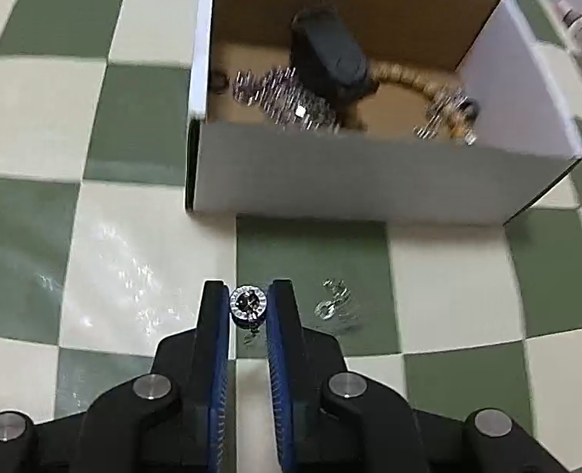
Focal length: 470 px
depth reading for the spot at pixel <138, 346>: 18.8 cm.
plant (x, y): Not in frame.
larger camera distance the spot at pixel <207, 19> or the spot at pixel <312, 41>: The spot at pixel <312, 41>.
